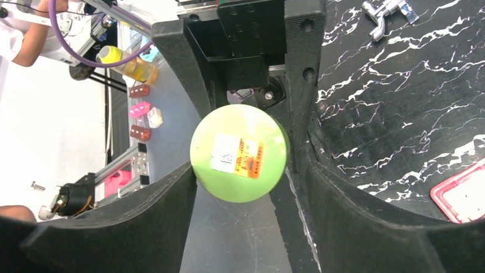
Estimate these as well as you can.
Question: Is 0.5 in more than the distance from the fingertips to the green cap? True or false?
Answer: False.

